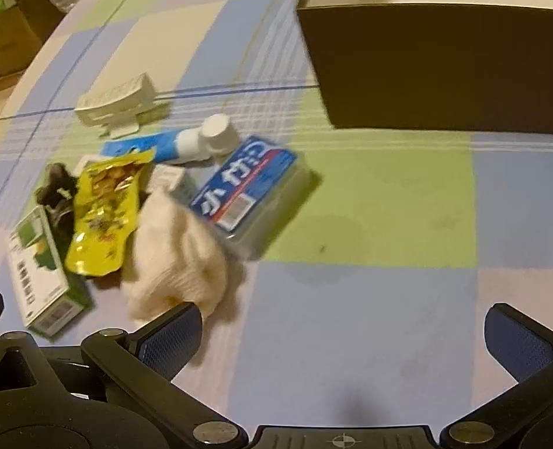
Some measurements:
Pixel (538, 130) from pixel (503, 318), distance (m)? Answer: 0.241m
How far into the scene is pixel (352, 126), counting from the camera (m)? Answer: 0.344m
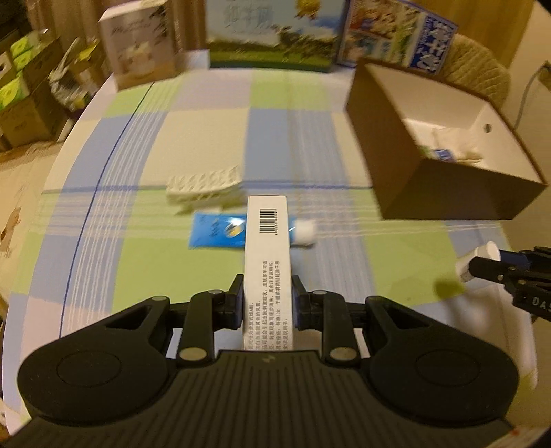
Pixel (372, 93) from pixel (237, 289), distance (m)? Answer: 0.331m
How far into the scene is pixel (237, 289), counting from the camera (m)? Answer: 0.123m
